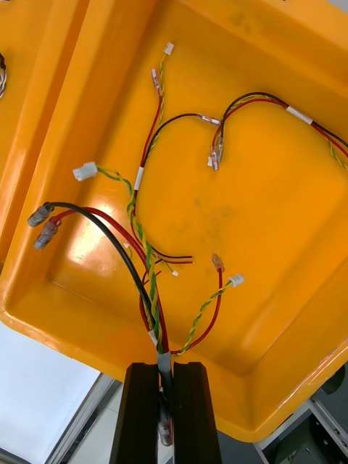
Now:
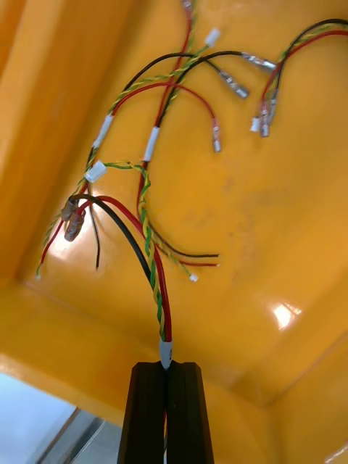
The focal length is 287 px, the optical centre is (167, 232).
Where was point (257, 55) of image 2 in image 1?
[207, 115]
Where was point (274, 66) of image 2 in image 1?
[219, 122]
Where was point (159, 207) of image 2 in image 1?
[148, 222]
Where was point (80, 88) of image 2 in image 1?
[88, 146]
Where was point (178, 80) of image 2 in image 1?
[155, 135]
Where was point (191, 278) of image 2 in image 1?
[173, 273]
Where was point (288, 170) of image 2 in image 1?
[238, 191]
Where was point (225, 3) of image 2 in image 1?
[182, 84]
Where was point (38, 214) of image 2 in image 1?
[61, 231]
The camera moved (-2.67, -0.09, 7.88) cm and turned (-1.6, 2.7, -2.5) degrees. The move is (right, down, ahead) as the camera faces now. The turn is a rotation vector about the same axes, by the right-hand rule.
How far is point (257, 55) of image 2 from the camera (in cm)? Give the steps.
Match in image 1: (207, 115)
Lens distortion: small
Corrected for the turn = (207, 115) rotated by (1.6, -2.7, 2.5) degrees = (199, 108)
Parallax in x = 199 - 257 = -58 px
Pixels from centre = 199 - 167 = 32 px
Depth = (focal length * move right - pixels from centre * move ahead) / parallax = (287 * (-2.67) - 32 * 7.88) / (-58) = (-766.29 - 252.16) / (-58) = -1018.45 / (-58) = 17.6 cm
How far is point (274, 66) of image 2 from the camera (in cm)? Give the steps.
Match in image 1: (219, 122)
Lens distortion: small
Corrected for the turn = (219, 122) rotated by (1.6, -2.7, 2.5) degrees = (211, 116)
Parallax in x = 211 - 274 = -63 px
Pixels from centre = 211 - 167 = 44 px
Depth = (focal length * move right - pixels from centre * move ahead) / parallax = (287 * (-2.67) - 44 * 7.88) / (-63) = (-766.29 - 346.72) / (-63) = -1113.01 / (-63) = 17.7 cm
